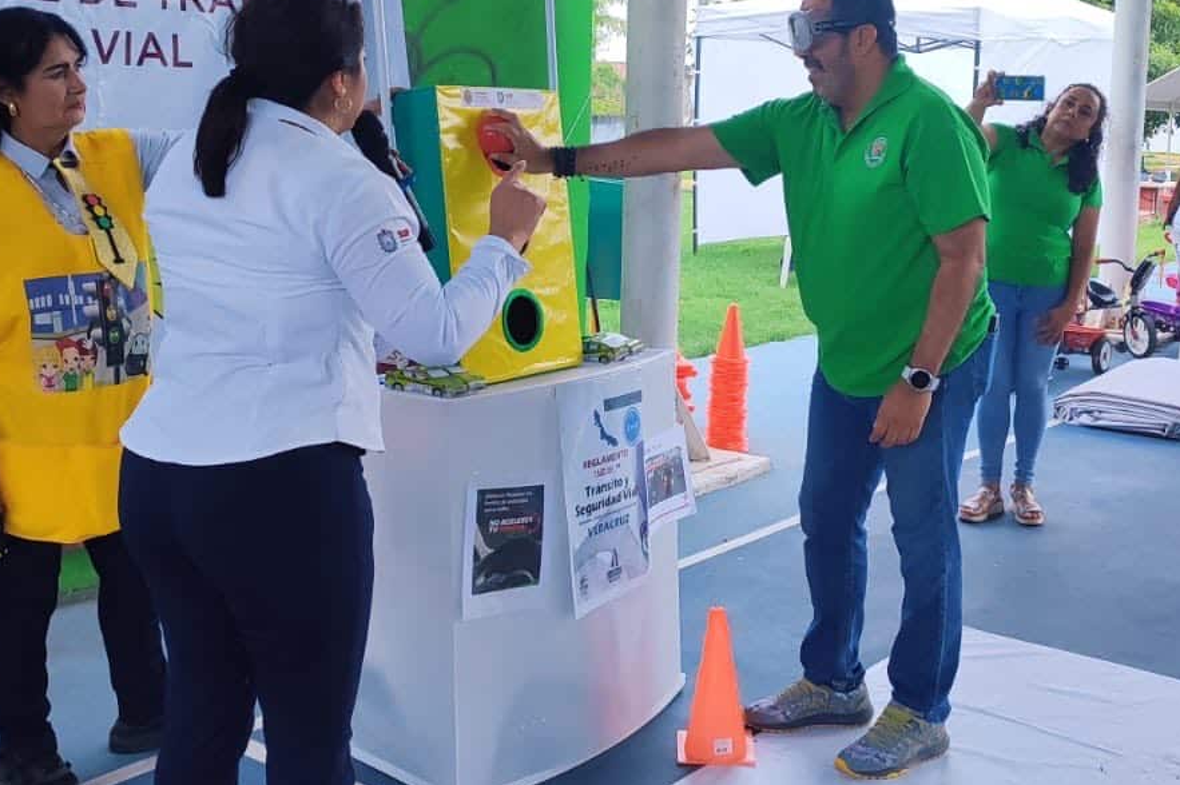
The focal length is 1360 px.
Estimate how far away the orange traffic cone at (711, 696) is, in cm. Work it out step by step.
Opposite edges: (715, 606), (714, 767)
Actual span: about 39.7 cm
Span in the image = sqrt((715 - 714)^2 + (767 - 606)^2) = 161 px
Depth = focal length * actual span / span in the image = 1360 * 39.7 / 161 = 335.4 cm
